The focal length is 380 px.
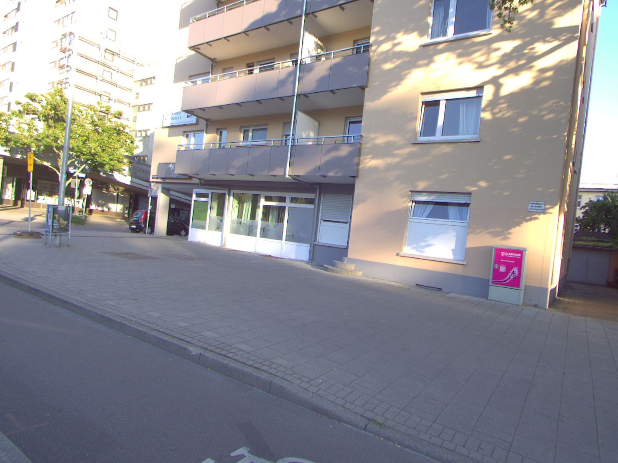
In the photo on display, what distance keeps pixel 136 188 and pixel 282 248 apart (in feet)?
99.8

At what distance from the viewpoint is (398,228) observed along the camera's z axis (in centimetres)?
1116

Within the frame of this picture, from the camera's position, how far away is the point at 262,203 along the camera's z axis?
16.7 m

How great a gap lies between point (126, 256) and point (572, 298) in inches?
582

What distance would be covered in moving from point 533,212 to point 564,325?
2921mm

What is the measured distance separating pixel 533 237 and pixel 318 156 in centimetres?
692

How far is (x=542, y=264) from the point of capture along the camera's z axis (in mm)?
8885

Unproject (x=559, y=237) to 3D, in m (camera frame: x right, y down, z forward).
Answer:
(6.25, 0.15, 9.19)

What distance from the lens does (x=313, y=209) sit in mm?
15104

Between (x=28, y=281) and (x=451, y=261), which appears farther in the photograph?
(x=451, y=261)

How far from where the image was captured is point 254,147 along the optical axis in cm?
1696

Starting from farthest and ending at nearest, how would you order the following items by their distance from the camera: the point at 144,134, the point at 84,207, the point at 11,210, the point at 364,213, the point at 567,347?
the point at 144,134
the point at 84,207
the point at 11,210
the point at 364,213
the point at 567,347

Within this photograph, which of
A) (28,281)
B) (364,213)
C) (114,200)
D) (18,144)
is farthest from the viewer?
(114,200)

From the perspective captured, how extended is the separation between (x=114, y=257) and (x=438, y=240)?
9280 mm

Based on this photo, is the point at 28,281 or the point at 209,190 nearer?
the point at 28,281

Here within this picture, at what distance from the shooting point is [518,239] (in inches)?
364

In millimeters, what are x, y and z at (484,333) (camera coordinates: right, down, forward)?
(2960, 1653, 6232)

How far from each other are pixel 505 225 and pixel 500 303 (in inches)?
75.0

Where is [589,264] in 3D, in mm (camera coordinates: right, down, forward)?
(18383, 2063, 24032)

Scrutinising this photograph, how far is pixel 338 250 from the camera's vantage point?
14.0m

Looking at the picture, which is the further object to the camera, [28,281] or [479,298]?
[479,298]

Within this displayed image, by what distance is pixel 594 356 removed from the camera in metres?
5.48

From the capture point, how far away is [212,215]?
1896cm
